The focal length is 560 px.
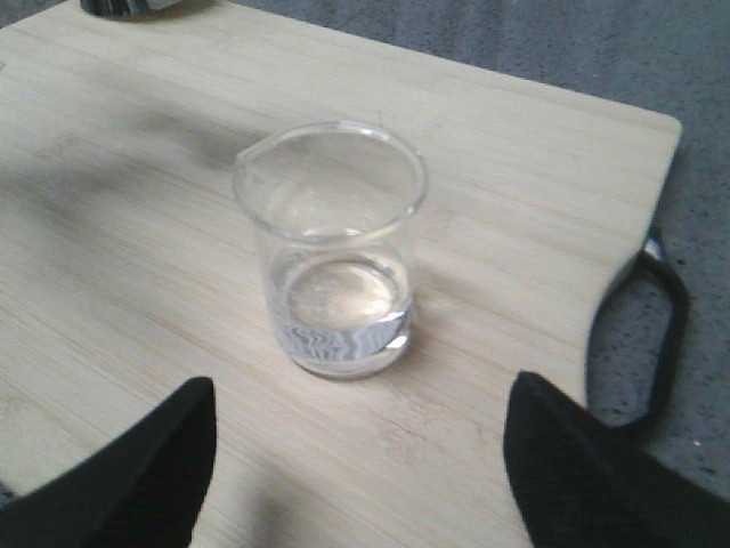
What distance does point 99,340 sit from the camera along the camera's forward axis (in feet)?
0.58

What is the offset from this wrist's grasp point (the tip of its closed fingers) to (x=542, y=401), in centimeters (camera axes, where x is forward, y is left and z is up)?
(-1.7, -3.0, 0.7)

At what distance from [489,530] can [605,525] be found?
6.5 cm

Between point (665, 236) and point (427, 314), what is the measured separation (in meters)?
0.12

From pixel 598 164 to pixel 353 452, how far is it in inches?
6.52

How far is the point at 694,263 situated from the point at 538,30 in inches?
8.67

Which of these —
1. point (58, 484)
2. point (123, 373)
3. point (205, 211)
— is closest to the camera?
point (58, 484)

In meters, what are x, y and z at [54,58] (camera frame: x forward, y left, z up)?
(0.306, 0.171, 0.110)

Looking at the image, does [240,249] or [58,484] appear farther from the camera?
[240,249]

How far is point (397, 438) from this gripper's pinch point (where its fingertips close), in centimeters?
3.9

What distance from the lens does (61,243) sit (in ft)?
0.68

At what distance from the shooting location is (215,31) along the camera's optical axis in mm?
335

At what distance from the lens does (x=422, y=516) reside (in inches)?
5.41

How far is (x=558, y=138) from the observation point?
25.5cm

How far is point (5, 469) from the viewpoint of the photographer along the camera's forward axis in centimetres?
14.8

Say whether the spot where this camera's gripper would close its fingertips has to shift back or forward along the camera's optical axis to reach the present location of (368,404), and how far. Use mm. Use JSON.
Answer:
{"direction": "forward", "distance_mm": 42}

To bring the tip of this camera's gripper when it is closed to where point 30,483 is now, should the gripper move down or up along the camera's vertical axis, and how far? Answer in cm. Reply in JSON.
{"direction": "down", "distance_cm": 2.5}

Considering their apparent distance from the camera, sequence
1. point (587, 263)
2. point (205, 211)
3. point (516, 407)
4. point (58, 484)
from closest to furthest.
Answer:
point (58, 484), point (516, 407), point (587, 263), point (205, 211)

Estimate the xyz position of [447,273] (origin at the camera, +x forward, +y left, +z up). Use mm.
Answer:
(196, -28, -4)

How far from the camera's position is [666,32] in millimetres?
377

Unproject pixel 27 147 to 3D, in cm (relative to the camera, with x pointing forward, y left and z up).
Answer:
(25.2, 15.3, 5.1)

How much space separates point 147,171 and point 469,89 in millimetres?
161

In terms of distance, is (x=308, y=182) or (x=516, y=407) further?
(x=308, y=182)

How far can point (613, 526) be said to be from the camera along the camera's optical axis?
74mm

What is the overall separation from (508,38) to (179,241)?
10.57 inches

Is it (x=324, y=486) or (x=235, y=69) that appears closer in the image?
(x=324, y=486)

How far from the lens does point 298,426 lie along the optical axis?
15.4 cm
